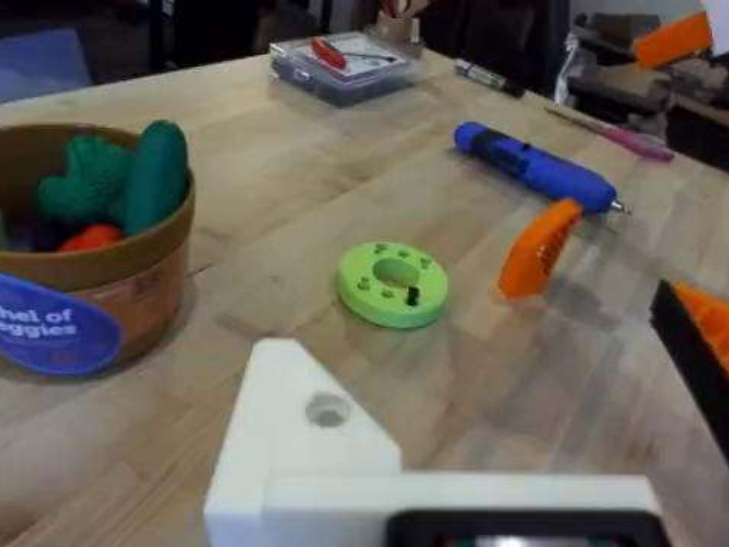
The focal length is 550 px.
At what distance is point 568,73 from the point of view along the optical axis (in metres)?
1.46

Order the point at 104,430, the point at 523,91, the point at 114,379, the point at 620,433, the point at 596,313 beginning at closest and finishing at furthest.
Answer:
the point at 104,430 < the point at 114,379 < the point at 620,433 < the point at 596,313 < the point at 523,91

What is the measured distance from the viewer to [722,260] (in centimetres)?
60.4

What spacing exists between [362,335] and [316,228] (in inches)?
5.30

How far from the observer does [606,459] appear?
35.2 centimetres

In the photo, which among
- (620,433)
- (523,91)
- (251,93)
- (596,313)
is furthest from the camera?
(523,91)

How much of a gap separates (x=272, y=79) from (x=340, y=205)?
12.23 inches

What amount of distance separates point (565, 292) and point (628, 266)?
0.356 ft

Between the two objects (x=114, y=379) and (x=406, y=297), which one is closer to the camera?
(x=114, y=379)

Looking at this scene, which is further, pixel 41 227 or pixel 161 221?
pixel 41 227

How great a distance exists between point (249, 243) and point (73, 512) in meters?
0.24

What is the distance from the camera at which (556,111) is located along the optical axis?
2.908ft

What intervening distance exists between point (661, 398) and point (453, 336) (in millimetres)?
165

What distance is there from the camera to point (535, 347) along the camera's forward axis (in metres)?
0.43

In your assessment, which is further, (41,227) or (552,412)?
(552,412)

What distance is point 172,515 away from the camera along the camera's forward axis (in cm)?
27.7

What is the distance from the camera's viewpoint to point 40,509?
0.886ft

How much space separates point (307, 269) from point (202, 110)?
11.80 inches

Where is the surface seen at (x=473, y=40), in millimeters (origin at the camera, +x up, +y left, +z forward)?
(702, -329, 1657)

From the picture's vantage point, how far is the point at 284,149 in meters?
0.61

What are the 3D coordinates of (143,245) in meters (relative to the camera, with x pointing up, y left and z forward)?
(0.014, 0.112, 0.290)

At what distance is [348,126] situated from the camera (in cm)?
68.6

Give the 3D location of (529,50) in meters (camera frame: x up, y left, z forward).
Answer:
(0.745, -0.553, 1.829)
